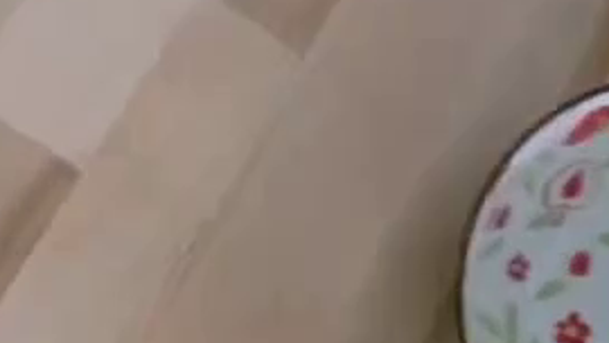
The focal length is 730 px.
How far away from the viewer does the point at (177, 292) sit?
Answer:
22.8cm.
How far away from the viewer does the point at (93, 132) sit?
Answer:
23.0cm.
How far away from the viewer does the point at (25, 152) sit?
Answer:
22.6cm.
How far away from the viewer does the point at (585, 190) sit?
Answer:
23.9cm.
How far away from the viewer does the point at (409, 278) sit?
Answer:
24.1cm.
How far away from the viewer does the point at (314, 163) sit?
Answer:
24.1cm.
